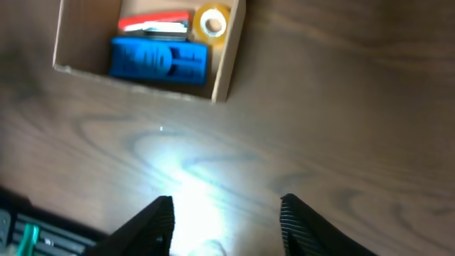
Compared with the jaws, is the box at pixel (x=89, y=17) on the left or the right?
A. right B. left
B.
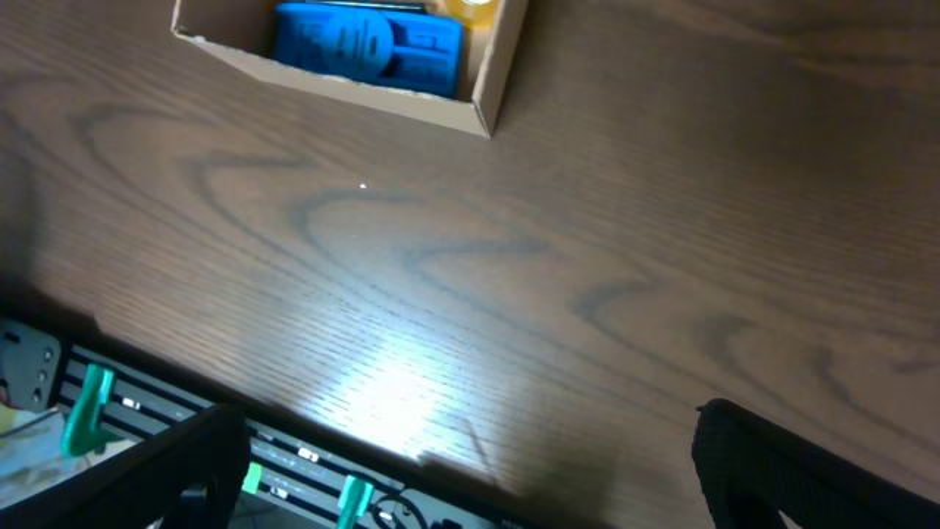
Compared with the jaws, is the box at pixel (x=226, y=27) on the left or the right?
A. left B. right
A.
